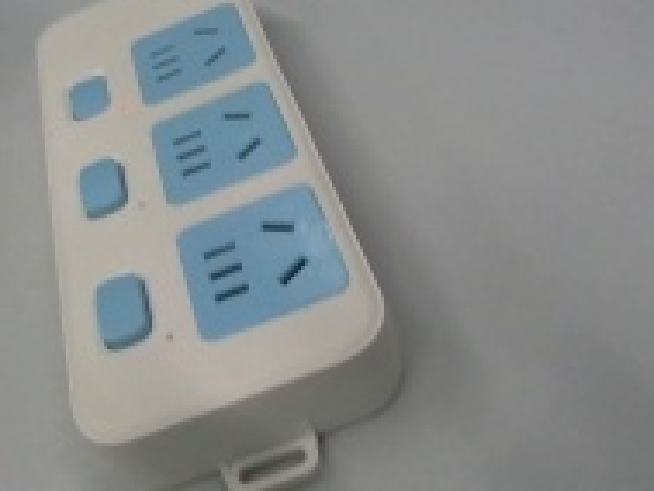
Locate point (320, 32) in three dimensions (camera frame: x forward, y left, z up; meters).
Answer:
(0.264, 0.003, 0.072)

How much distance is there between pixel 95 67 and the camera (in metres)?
0.230

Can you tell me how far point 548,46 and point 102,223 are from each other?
0.140 m

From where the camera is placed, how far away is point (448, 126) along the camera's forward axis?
0.223 metres

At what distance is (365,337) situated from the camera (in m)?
0.152

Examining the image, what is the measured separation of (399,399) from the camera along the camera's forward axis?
0.173 meters

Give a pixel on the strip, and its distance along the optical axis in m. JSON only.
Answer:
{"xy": [219, 219], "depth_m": 0.179}

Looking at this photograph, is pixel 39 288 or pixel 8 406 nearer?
pixel 8 406

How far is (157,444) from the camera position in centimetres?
15.1

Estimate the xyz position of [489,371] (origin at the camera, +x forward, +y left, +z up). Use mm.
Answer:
(173, -36, -29)

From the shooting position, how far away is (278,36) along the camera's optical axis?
0.880ft

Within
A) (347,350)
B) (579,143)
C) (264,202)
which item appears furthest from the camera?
(579,143)

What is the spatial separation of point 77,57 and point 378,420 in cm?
14.9

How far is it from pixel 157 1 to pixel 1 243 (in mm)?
93

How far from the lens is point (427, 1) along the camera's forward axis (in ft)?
0.853

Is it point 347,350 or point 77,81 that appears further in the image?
point 77,81

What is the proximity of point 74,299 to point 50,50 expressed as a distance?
0.107 metres

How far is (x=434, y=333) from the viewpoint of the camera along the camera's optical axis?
7.15 inches
